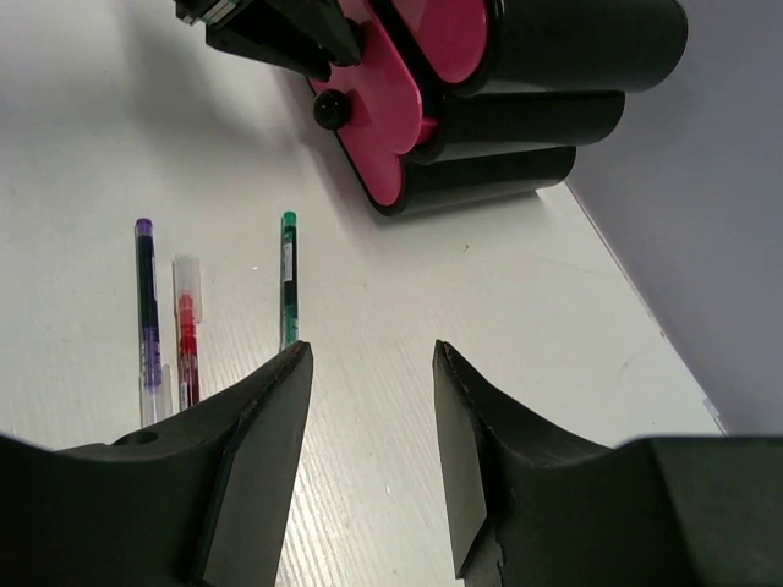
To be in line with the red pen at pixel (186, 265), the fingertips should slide 13 centimetres left.
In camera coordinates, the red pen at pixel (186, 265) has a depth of 30 centimetres.
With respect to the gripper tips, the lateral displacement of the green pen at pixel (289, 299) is 6 centimetres left.
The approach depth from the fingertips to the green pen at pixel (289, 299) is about 12 centimetres.
